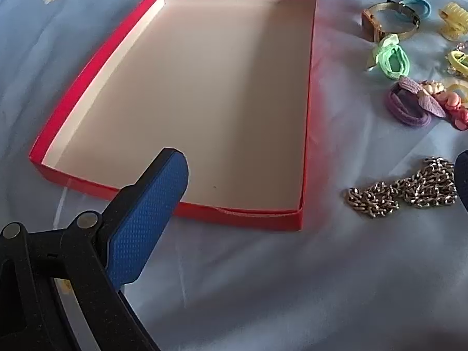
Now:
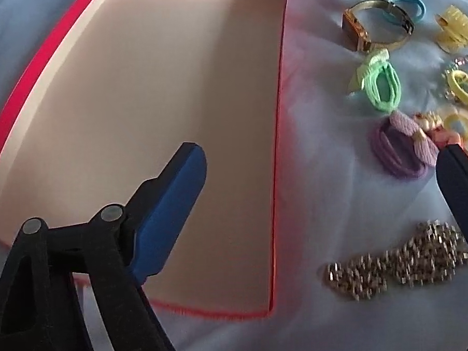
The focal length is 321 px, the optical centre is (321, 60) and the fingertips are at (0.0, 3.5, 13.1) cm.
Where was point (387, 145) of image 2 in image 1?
[397, 102]
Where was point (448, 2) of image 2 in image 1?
[449, 1]
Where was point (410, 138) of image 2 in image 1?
[416, 95]
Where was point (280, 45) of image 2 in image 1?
[311, 39]
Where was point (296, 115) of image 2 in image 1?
[324, 86]
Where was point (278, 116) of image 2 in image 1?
[309, 87]
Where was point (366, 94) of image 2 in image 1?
[380, 67]
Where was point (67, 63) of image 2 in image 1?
[125, 59]
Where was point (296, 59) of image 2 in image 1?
[324, 48]
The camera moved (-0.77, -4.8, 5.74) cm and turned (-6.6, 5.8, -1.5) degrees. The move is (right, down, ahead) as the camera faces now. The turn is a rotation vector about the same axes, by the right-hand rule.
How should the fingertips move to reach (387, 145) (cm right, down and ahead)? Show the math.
Same point in image 1: (397, 102)
Lens distortion: small
Corrected for the turn = (397, 102) rotated by (6.6, -5.8, 1.5) degrees = (362, 66)
Disparity in y = 66 - 145 = -79 px
Pixels from centre = 66 - 60 = 6 px
Depth = (focal length * move down - pixels from centre * move ahead) / disparity = (321 * (-4.8) - 6 * 5.74) / (-79) = (-1540.8 - 34.44) / (-79) = -1575.24 / (-79) = 19.9 cm
Right of the camera: about 4.3 cm
Down from the camera: about 5.5 cm
Offset = (right, down, depth) - fingertips = (4.3, 5.5, 19.9) - (0.0, 3.5, 13.1) = (4.3, 2.0, 6.8) cm
Would the fingertips close on that exact spot? no
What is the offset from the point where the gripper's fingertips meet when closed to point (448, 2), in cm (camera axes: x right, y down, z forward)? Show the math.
Same point in image 1: (449, 1)
Lens distortion: large, but it mostly cancels out here
Corrected for the turn = (449, 1) rotated by (6.6, -5.8, 1.5) degrees = (418, -32)
Disparity in y = -32 - 2 = -34 px
Pixels from centre = -32 - 60 = -92 px
Depth = (focal length * move down - pixels from centre * move ahead) / disparity = (321 * (-4.8) - (-92) * 5.74) / (-34) = (-1540.8 - (-528.08)) / (-34) = -1012.72 / (-34) = 29.8 cm
Right of the camera: about 12.6 cm
Down from the camera: about -5.8 cm
Offset = (right, down, depth) - fingertips = (12.6, -5.8, 29.8) - (0.0, 3.5, 13.1) = (12.6, -9.3, 16.7) cm
Would the fingertips close on that exact spot? no
